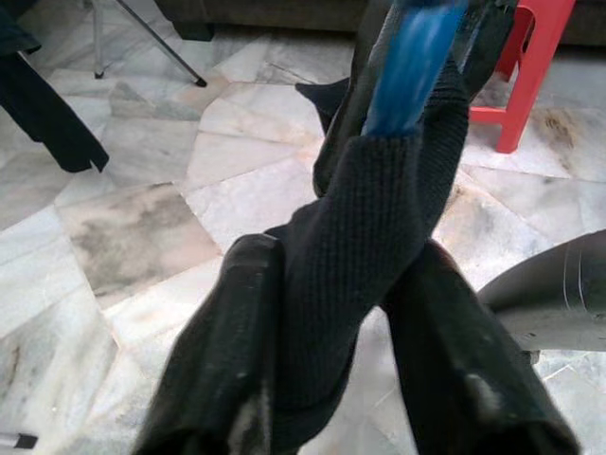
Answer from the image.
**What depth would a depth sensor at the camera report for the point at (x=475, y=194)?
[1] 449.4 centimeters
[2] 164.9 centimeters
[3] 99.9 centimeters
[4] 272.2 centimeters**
3

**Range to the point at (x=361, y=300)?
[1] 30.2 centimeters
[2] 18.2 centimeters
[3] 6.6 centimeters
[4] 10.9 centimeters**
3

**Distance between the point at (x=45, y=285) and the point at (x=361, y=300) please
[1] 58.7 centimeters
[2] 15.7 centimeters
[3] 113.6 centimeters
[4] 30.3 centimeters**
3

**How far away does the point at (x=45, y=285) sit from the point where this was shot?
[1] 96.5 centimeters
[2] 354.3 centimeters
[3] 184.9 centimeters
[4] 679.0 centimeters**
1

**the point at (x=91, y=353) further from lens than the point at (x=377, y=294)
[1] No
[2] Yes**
2

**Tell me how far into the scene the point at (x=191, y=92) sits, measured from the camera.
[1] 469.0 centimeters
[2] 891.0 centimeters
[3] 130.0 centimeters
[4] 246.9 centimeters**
3

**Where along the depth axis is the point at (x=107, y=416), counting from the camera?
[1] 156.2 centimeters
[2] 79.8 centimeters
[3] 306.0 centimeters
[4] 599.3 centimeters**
2

